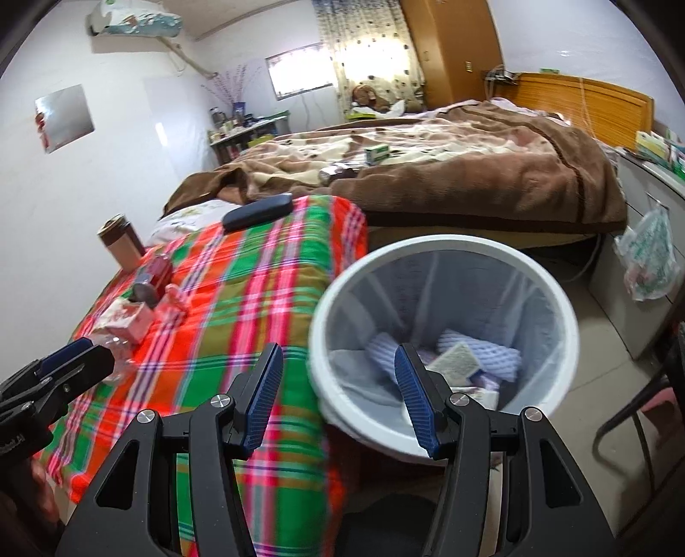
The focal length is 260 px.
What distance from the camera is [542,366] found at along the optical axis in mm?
176

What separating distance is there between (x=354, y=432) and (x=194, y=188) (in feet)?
3.629

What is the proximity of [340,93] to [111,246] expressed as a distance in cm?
244.7

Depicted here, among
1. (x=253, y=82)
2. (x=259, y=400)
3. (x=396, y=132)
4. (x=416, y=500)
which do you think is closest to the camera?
(x=259, y=400)

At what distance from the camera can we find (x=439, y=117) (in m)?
1.424

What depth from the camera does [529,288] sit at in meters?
0.221

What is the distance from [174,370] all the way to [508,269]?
0.373m

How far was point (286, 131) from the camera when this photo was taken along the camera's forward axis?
2271 mm

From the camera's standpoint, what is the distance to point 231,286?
319mm

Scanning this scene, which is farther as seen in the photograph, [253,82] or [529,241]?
[253,82]

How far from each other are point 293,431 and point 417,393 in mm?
119

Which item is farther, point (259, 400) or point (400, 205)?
point (400, 205)

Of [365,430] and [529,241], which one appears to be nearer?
[365,430]

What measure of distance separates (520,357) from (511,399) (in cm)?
4.9

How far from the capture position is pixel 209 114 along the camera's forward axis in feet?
6.719

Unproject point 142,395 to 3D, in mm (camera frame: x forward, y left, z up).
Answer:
(210, 208, -119)

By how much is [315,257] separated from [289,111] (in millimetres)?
2648

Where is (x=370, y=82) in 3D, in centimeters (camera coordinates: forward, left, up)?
(200.9, -33.8, 196.4)

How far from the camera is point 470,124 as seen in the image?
1.100m

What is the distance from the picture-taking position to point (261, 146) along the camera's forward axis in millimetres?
1512

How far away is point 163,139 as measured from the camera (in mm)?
1468

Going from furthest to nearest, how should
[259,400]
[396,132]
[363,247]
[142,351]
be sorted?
[396,132] > [363,247] > [142,351] > [259,400]

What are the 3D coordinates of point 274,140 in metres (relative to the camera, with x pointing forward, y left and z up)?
(1.624, 0.429, 1.012)
